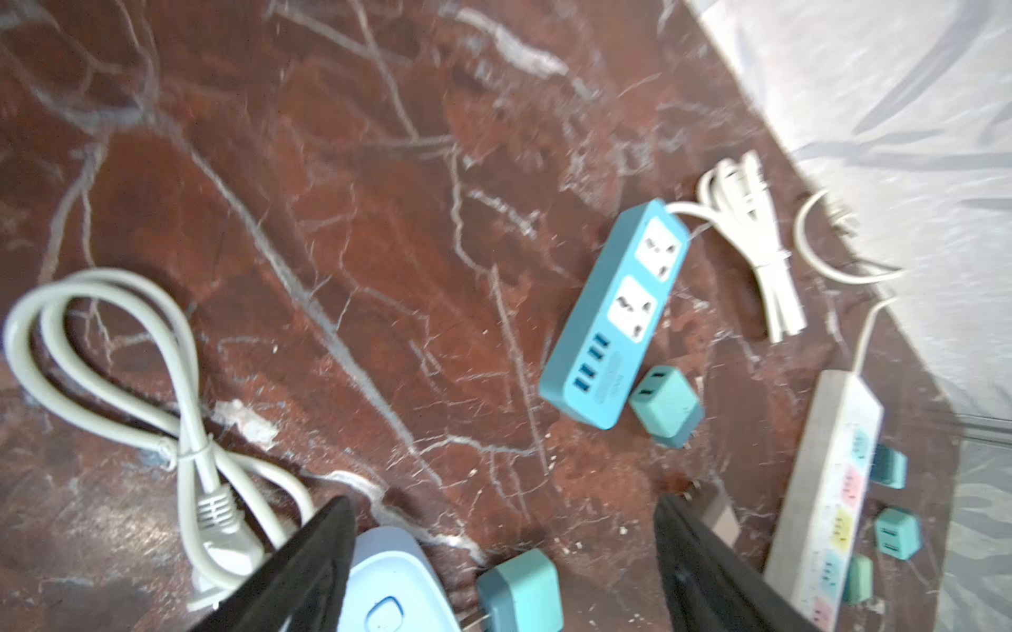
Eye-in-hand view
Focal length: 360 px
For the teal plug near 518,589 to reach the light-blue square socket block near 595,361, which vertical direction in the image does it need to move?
up
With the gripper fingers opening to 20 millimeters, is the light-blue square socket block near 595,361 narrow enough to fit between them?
no
